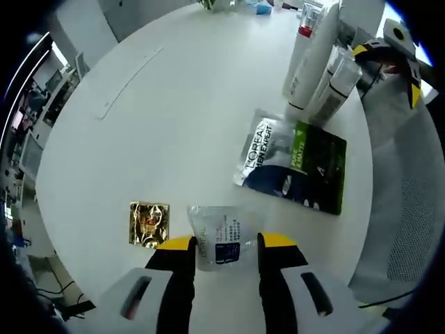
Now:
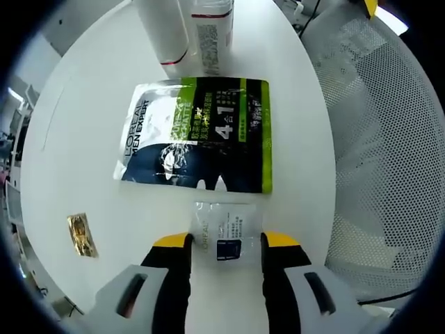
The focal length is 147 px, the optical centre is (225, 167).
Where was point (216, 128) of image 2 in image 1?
[318, 167]
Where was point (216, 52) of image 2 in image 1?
[329, 114]
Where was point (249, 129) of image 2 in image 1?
[334, 172]
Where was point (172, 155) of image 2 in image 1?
[289, 178]
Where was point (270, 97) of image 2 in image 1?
[346, 153]
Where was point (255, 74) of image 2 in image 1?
[340, 134]
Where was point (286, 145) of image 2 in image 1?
[350, 187]
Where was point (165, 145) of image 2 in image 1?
[285, 169]
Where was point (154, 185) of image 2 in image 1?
[272, 196]
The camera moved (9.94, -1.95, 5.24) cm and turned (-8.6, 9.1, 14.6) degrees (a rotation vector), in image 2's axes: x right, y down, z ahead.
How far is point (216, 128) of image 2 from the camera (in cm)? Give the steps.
Match in image 1: (318, 167)
Lens distortion: too large to triangulate
Depth ~ 13.3 cm
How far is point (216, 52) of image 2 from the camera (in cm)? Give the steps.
Match in image 1: (329, 114)
Lens distortion: too large to triangulate
Depth ~ 10.4 cm
